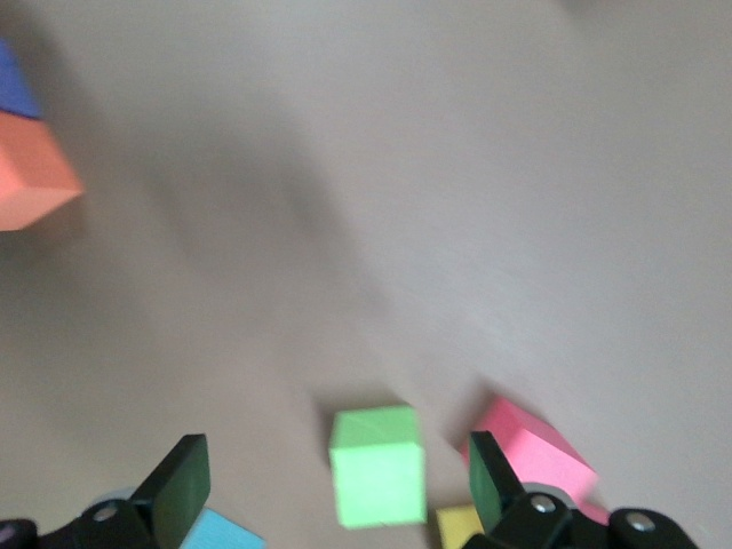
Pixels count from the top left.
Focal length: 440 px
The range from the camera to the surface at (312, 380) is 35.5 centimeters.
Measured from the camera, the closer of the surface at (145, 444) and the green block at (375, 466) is the green block at (375, 466).
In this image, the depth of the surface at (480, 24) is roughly 31.8 centimeters.
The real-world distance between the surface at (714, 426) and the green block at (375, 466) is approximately 28.3 centimeters.
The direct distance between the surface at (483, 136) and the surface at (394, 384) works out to 20.4 centimeters.
